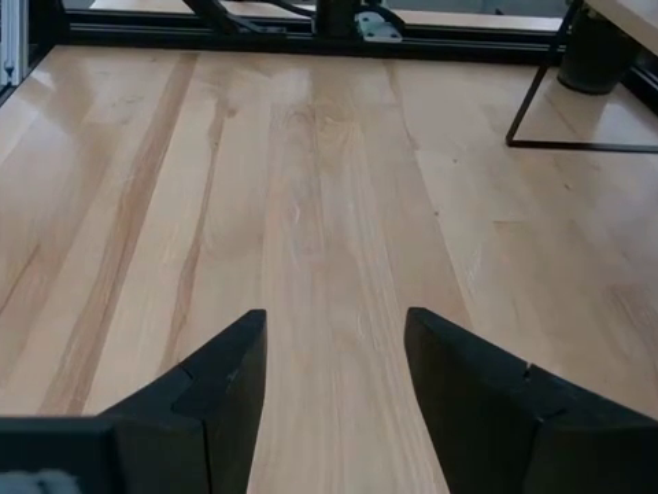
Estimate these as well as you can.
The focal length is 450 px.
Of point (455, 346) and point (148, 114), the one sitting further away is point (148, 114).
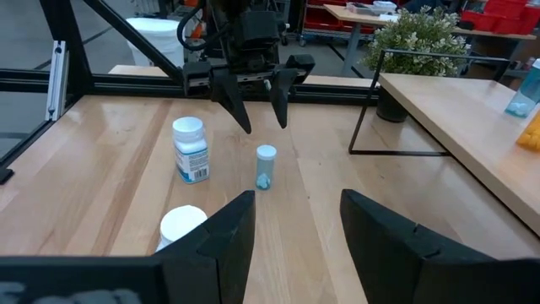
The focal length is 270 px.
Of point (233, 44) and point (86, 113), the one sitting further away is point (86, 113).
